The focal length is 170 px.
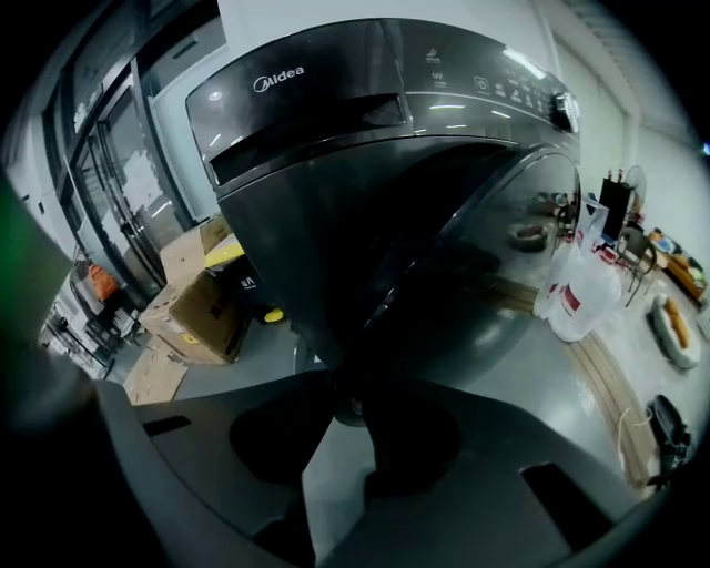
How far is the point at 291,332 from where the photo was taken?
0.93m

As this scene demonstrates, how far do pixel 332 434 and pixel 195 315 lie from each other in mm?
826

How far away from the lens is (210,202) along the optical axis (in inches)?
40.14

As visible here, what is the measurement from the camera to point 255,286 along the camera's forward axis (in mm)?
816

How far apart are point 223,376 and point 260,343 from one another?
298mm

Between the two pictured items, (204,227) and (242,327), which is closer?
(204,227)

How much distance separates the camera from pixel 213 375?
77.2 centimetres

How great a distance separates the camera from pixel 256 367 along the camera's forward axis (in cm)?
78.1

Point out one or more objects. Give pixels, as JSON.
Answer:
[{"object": "dark Midea washing machine", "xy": [366, 145]}, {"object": "wooden strip", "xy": [608, 375]}]

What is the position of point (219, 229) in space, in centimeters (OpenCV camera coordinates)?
(-84.4, -37.8, 89.1)

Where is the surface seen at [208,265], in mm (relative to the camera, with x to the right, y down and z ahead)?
(-692, -107, 673)

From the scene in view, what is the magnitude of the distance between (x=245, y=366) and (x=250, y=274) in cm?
51.2

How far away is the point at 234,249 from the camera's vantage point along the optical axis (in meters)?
0.63

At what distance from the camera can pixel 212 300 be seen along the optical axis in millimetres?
781

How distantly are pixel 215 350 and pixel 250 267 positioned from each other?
1.651 feet

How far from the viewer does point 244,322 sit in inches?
39.94
